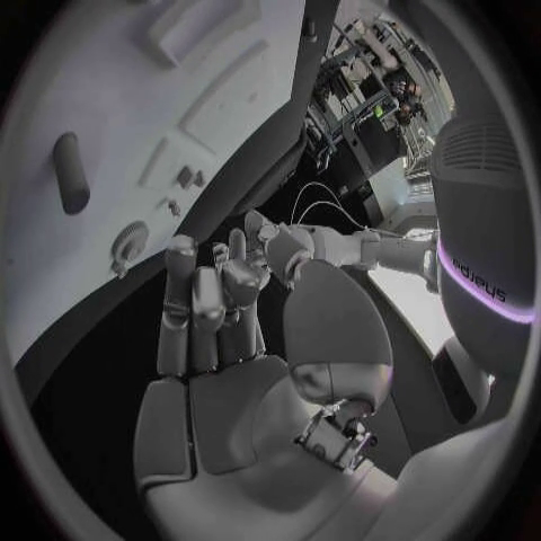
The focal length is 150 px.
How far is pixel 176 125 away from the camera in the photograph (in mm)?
108

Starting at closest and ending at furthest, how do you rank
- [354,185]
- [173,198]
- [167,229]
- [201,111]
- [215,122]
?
[201,111]
[215,122]
[173,198]
[167,229]
[354,185]

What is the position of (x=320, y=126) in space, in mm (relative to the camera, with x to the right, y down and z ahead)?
(356, -766, 807)

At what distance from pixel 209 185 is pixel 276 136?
0.733ft

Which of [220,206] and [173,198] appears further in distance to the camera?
[220,206]

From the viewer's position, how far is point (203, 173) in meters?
0.223

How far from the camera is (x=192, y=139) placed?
0.139 metres

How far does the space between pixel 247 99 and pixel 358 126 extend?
116.7 cm

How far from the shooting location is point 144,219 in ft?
0.572

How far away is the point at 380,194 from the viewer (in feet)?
8.577

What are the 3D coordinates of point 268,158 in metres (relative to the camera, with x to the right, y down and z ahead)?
(0.005, -0.314, 0.479)

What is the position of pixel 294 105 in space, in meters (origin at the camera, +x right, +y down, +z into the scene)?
(0.062, -0.300, 0.264)

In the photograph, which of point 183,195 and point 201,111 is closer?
point 201,111

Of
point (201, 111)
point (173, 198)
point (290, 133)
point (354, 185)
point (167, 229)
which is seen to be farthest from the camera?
point (354, 185)

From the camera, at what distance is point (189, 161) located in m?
0.166

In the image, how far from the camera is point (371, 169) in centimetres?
87.1

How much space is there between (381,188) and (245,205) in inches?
130.08

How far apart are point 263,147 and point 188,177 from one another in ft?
0.874

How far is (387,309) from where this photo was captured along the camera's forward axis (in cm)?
174.3

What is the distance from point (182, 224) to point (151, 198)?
0.169 meters

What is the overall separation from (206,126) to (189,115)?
33mm

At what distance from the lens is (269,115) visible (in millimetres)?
232

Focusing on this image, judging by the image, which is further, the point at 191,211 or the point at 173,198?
the point at 191,211
